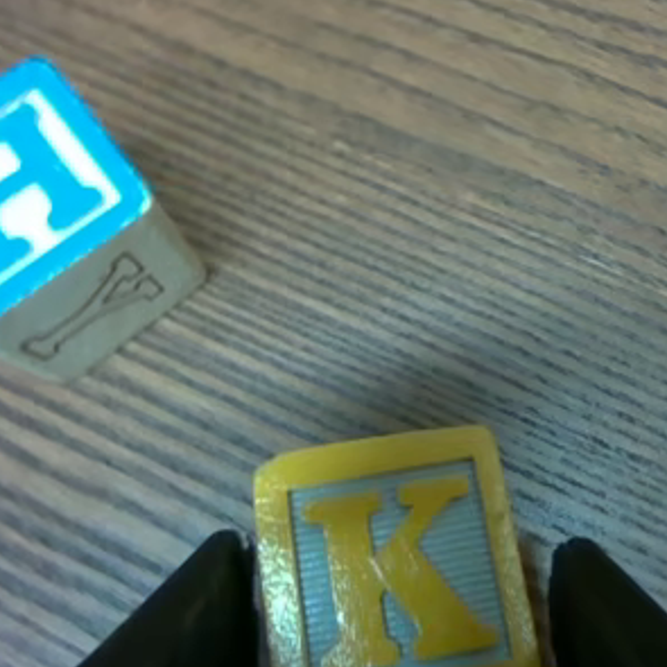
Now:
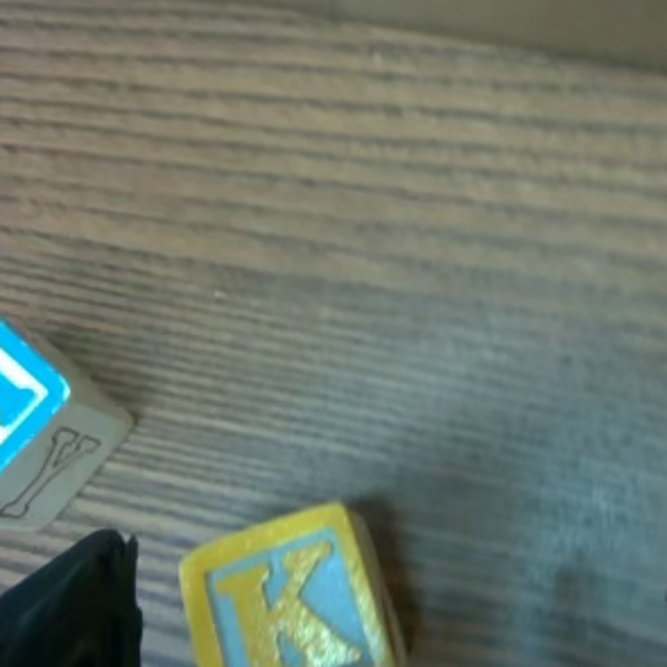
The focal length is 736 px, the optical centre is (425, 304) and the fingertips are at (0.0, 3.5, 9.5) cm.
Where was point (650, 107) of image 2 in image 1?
out of view
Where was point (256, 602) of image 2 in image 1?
[358, 543]
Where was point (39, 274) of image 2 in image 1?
[121, 73]
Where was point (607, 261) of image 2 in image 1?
out of view
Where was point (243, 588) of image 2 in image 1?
[341, 522]
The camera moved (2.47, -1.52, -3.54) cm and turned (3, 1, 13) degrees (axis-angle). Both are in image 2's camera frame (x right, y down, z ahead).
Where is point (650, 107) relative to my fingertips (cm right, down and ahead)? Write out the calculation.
Same point in image 1: out of view, so can't triangulate
Depth ≈ 18.5 cm
Right of the camera = (x − centre x) × depth ÷ focal length = (650 − 425) × 18.5 ÷ 736 = 5.7 cm
Down from the camera = (y − centre y) × depth ÷ focal length = (107 − 304) × 18.5 ÷ 736 = -5.0 cm
From the fingertips = (right, down, depth) − fingertips = (5.7, -5.0, 18.5) − (0.0, 3.5, 9.5) = (5.7, -8.5, 9.0) cm
Between the fingers? no
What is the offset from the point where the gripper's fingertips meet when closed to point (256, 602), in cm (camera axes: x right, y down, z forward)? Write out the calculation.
Same point in image 1: (358, 543)
Lens distortion: small
Corrected for the turn = (358, 543) rotated by (-3, -1, -13) degrees = (405, 597)
Parallax in x = 405 − 256 = 149 px
Pixels from centre = 405 − 425 = -20 px
Depth = (focal length × move right − pixels from centre × move ahead) ÷ parallax = (736 × 2.47 − (-20) × (-3.54)) ÷ 149 = (1817.92 − 70.8) ÷ 149 = 1747.12 ÷ 149 = 11.7 cm
Right of the camera = (x − centre x) × depth ÷ focal length = (256 − 425) × 11.7 ÷ 736 = -2.7 cm
Down from the camera = (y − centre y) × depth ÷ focal length = (602 − 304) × 11.7 ÷ 736 = 4.7 cm
From the fingertips = (right, down, depth) − fingertips = (-2.7, 4.7, 11.7) − (0.0, 3.5, 9.5) = (-2.7, 1.2, 2.2) cm
Between the fingers? no
